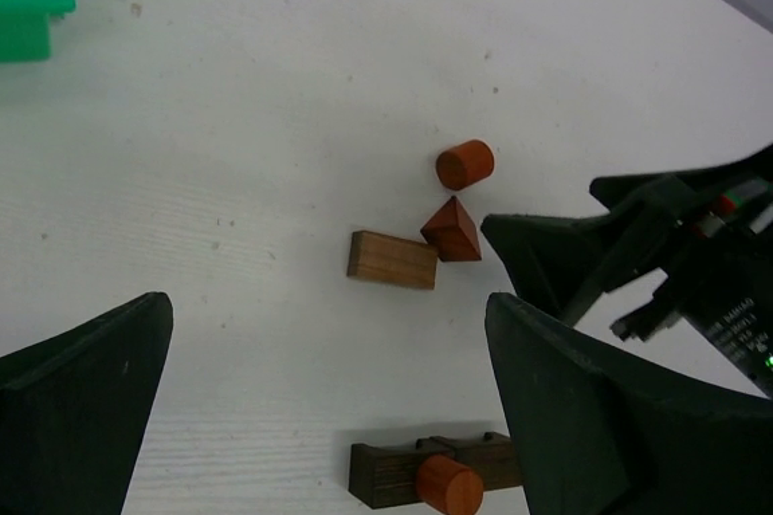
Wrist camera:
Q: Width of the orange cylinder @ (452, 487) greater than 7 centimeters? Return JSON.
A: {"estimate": false}
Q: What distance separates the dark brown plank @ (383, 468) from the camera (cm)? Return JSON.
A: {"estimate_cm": 30.4}
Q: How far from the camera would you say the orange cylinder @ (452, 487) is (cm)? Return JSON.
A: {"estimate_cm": 29.2}
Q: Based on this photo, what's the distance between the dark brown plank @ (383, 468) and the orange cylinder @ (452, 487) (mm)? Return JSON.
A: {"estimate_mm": 41}
